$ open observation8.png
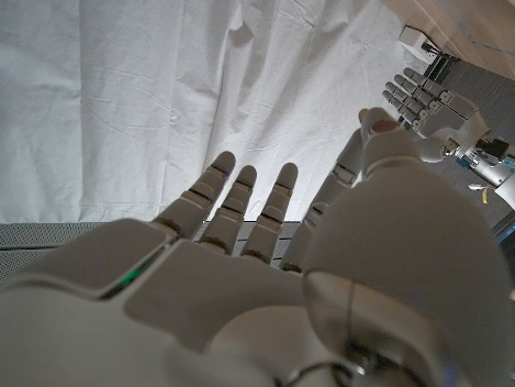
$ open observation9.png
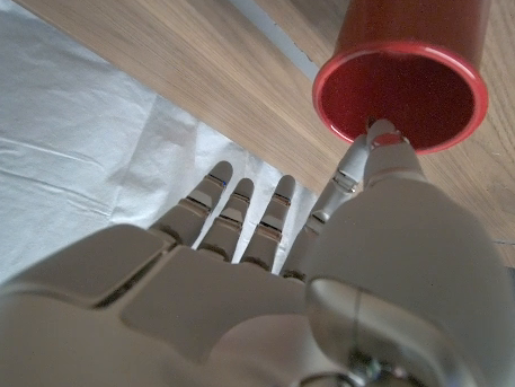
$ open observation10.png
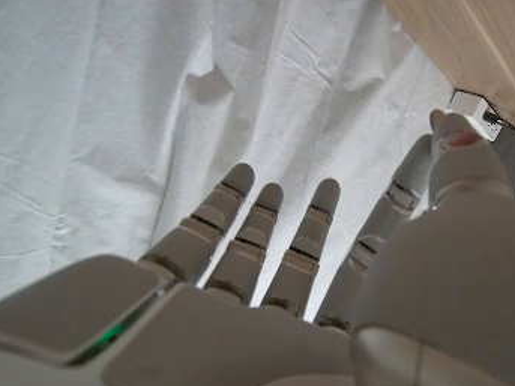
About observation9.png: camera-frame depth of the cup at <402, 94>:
17.2 cm
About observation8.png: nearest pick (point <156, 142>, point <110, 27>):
Point <110, 27>
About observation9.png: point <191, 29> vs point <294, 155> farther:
Point <294, 155>
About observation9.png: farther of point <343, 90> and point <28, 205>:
Point <28, 205>
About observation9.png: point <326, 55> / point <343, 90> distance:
7.4 cm
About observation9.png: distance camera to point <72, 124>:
38.4 cm
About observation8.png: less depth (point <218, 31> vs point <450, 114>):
Point <450, 114>
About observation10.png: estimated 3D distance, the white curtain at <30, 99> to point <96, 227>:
17.0 cm
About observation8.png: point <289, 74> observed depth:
77.1 cm
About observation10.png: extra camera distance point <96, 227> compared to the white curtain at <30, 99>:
8.9 cm
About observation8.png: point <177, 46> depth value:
63.1 cm
